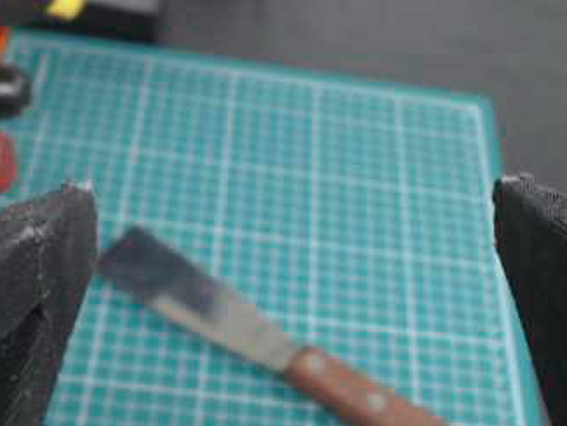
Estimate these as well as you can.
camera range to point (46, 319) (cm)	14.3
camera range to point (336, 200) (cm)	61.1
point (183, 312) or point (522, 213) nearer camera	point (522, 213)
